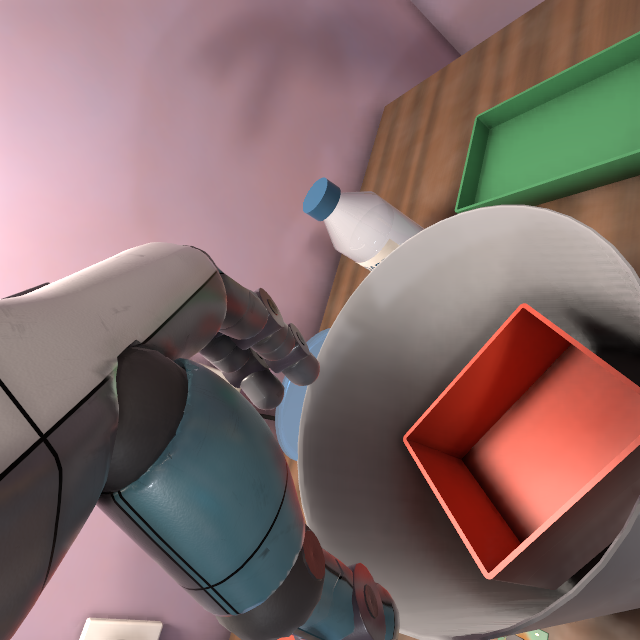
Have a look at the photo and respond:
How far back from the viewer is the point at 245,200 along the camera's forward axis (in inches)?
24.95

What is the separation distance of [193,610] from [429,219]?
55.2cm

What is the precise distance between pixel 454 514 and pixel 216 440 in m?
0.239

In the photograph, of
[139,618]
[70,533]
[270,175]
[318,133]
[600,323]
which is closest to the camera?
[70,533]

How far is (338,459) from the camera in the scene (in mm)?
319

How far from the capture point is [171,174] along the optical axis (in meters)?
0.577

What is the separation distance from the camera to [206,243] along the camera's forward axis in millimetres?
597

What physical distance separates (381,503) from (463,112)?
50.9cm

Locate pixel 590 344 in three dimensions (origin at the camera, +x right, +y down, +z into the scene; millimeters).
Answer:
(203, 18, 345)

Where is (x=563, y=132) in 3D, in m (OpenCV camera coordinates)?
(0.238, -0.183, 0.450)

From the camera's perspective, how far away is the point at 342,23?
2.499ft

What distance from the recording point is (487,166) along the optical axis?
51.8 centimetres

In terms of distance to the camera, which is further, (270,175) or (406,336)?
(270,175)

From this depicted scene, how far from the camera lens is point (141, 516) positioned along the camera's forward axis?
3.60 inches

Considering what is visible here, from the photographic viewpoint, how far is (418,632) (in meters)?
0.192

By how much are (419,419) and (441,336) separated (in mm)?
67

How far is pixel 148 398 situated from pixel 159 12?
66.1 cm

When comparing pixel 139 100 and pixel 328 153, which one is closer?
pixel 139 100

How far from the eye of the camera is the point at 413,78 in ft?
2.797

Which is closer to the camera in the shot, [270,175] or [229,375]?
[229,375]

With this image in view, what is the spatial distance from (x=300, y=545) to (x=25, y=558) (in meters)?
0.062

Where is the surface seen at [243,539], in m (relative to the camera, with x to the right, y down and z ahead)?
(-0.016, 0.047, 0.099)

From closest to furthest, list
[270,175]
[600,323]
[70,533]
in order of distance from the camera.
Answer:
[70,533], [600,323], [270,175]
